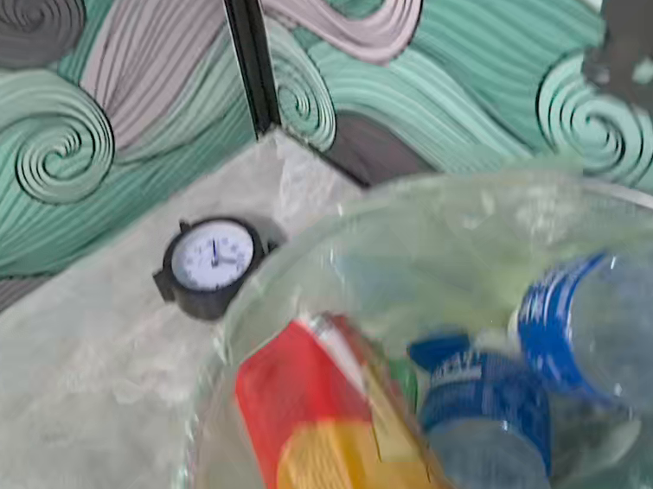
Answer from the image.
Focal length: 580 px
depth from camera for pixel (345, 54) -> Its depth is about 635 mm.
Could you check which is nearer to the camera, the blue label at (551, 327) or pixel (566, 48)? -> It's the blue label at (551, 327).
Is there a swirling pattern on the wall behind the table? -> Yes, the wall is covered in swirling shapes.
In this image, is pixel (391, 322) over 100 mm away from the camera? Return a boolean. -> True
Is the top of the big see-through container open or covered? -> Its top is open.
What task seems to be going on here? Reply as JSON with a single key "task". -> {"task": "putting items into or taking them out of a clear container"}
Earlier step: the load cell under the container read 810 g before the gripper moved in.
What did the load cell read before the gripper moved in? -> 810 g
